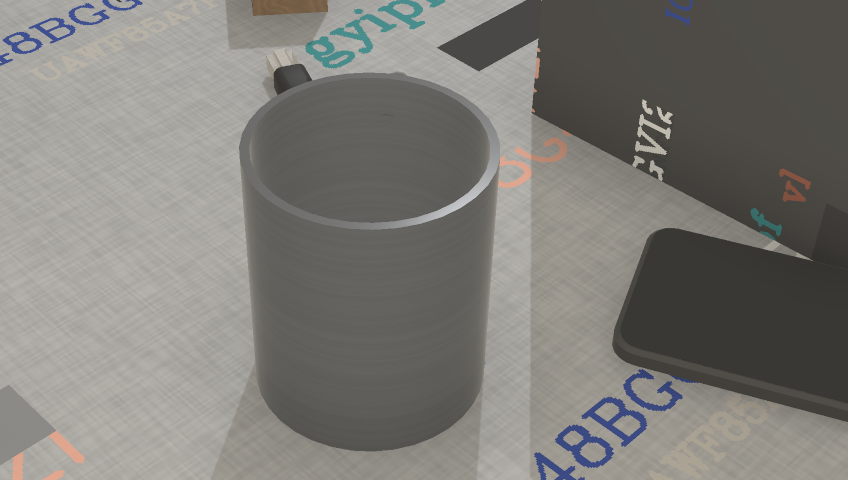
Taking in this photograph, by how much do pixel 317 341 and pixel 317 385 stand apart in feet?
0.064

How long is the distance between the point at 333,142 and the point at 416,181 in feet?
0.103

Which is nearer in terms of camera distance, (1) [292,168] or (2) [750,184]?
(1) [292,168]

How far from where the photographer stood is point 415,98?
44.5 cm

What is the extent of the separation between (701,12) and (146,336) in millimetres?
229

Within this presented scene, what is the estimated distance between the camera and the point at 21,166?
1.820ft

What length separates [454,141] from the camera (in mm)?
445

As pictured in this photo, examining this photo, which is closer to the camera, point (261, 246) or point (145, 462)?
point (261, 246)

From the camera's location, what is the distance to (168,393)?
0.464m

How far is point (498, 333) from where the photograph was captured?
48.9 centimetres

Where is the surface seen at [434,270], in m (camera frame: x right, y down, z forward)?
(0.003, 0.009, 0.403)

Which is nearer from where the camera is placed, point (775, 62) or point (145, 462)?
point (145, 462)

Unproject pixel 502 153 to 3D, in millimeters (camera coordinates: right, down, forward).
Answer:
(32, -35, 569)

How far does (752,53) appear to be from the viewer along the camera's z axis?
0.495m

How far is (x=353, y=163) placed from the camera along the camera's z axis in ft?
1.523

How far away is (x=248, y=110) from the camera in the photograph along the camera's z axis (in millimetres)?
588

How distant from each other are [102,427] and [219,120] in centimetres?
17.2
